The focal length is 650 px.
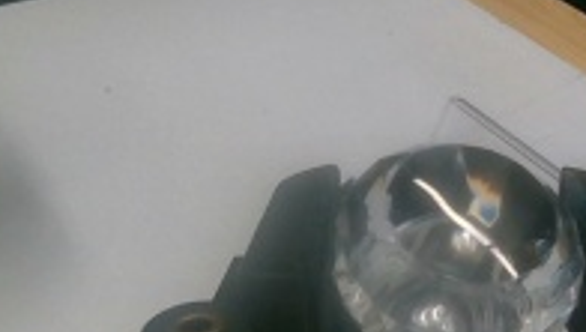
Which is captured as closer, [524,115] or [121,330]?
[121,330]

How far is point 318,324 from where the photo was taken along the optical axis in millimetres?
81

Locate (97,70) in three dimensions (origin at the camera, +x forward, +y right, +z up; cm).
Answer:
(42.4, -11.7, 5.8)

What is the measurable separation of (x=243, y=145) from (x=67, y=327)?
13.5 cm

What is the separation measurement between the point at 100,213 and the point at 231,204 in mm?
63

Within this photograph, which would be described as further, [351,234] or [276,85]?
[276,85]

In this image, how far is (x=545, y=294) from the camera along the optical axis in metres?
0.079

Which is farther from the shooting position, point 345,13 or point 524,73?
point 345,13

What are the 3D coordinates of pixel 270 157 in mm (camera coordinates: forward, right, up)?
(364, -11, 5)

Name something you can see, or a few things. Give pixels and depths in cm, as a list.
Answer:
- white table (139, 100): 40.3 cm

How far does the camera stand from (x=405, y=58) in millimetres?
435

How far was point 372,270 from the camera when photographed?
84mm

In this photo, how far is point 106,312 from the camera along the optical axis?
0.955 ft

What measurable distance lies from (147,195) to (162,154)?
0.032 m

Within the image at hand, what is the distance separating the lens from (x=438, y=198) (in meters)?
0.086

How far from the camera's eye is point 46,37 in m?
0.452

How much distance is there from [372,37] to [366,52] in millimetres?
19

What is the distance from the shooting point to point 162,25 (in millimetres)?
464
